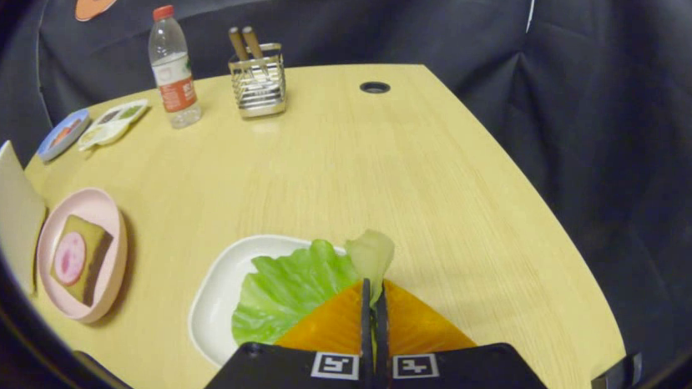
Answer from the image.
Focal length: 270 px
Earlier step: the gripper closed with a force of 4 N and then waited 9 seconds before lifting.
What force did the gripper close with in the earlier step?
The gripper closed with a force of 4 N.

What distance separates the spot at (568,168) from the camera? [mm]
513 millimetres

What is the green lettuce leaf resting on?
A white plate

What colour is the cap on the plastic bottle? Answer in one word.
Red

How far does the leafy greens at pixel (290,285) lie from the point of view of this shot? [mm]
174 millimetres

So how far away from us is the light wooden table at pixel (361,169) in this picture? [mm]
308 millimetres

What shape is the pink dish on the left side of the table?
Oval

